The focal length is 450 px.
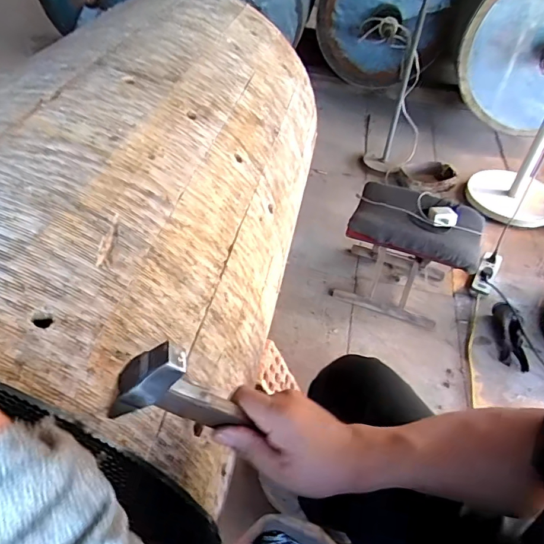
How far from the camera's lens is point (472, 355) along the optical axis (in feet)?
3.914

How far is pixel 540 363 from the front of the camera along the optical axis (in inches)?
45.89

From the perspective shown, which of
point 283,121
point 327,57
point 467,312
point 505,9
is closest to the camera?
point 283,121

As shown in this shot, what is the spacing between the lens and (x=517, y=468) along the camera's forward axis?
38.6cm

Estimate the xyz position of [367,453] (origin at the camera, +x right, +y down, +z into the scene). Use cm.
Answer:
(8.2, 15.7, 38.4)

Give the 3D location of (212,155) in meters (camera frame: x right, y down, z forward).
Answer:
(-0.082, -0.158, 0.609)

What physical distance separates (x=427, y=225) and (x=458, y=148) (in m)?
1.228

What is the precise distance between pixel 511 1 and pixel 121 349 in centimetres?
184.1

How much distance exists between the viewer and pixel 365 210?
1.166m

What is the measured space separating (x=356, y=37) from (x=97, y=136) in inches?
68.19

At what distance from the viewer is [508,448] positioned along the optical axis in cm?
39.4

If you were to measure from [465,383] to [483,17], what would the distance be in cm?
132.0

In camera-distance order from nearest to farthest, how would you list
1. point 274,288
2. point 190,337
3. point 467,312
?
point 190,337
point 274,288
point 467,312

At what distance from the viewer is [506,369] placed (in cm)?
116.2

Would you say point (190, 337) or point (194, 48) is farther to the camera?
point (194, 48)

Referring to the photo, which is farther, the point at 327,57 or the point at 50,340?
the point at 327,57

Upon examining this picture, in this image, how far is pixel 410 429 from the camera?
407 mm

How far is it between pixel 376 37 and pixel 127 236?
5.841ft

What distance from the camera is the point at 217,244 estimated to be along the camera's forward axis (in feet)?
1.795

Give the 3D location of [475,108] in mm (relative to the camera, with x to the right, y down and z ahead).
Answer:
(818, -656, 1828)

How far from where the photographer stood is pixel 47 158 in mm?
462

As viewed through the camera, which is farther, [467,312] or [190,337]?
[467,312]

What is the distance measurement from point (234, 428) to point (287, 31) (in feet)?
6.526
